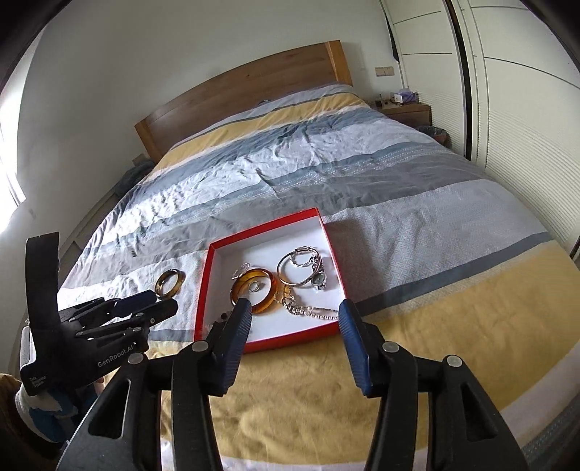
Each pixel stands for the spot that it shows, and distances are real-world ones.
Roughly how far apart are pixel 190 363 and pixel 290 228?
0.331m

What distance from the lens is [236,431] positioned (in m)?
0.188

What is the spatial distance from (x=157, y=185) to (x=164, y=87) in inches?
40.15

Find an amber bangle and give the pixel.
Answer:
(265,304)

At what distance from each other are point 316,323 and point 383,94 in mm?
1972

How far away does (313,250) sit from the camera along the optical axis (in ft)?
1.118

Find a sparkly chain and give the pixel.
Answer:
[312,312]

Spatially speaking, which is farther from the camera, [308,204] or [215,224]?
[215,224]

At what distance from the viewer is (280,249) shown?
0.377 meters

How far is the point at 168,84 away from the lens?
126.0 centimetres

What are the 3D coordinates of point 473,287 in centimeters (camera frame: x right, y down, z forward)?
(22.9, 5.2, 21.7)

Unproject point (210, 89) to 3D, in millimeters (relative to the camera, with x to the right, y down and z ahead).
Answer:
(-669, -1238, 1345)

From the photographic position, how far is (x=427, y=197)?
0.362m

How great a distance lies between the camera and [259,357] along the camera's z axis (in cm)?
25.3

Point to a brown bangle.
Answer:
[169, 282]

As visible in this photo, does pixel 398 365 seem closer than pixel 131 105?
Yes

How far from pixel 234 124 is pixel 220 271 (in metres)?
1.227

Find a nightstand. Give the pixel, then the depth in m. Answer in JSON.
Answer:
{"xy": [410, 109], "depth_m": 1.226}

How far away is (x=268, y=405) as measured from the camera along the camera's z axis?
0.205m

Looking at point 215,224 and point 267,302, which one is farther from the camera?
point 215,224

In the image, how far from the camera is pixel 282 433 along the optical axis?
7.01 inches
